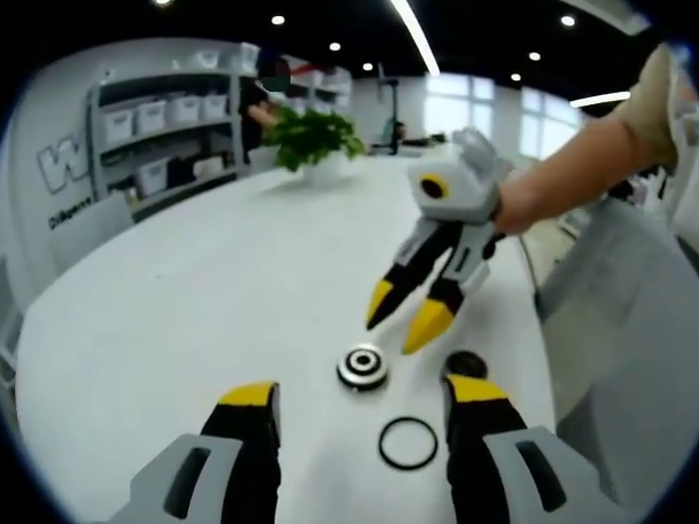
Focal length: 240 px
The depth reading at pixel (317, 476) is 0.119 m.
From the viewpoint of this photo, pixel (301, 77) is 2.790 m away.
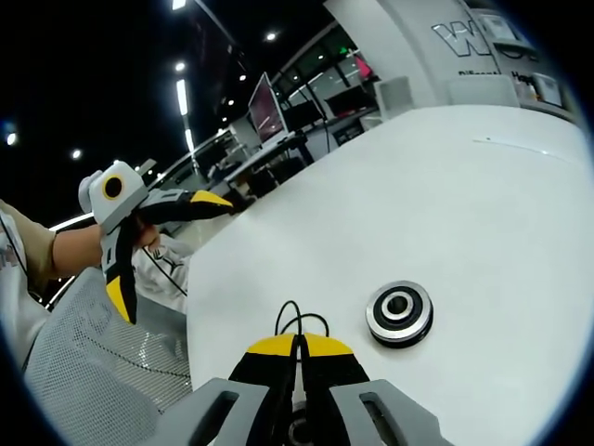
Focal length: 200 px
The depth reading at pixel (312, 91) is 3.164 m.
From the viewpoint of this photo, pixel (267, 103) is 0.556 m away.
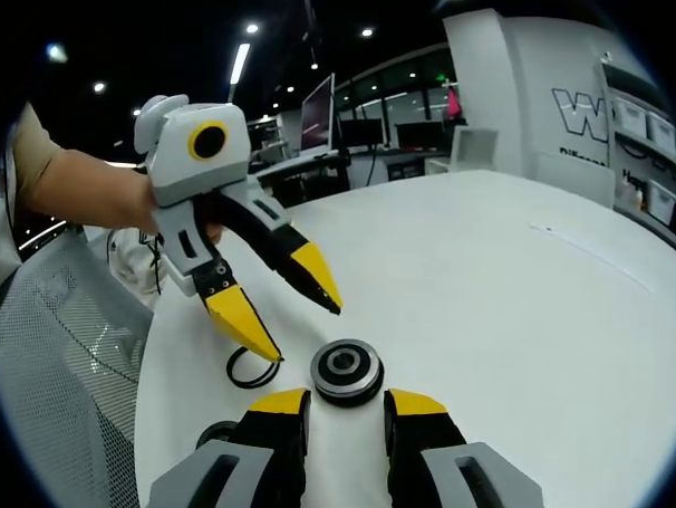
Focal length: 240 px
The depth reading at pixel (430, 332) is 0.161 m.
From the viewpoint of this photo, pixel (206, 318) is 0.219 m away.
